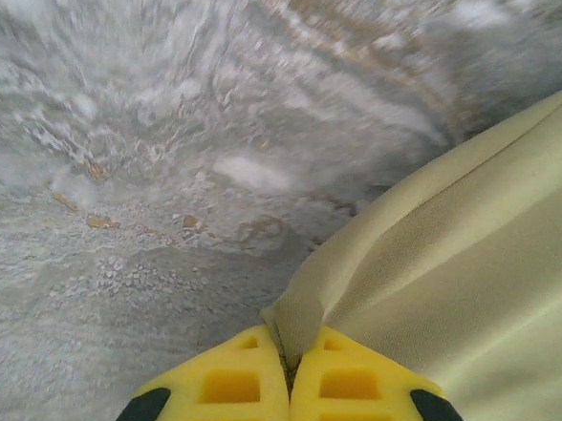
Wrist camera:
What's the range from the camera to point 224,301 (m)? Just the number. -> 0.156
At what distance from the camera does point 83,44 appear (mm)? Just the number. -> 145
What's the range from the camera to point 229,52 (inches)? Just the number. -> 6.4
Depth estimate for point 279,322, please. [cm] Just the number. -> 8.8
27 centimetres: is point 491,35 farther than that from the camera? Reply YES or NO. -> NO.
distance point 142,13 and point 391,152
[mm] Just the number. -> 125
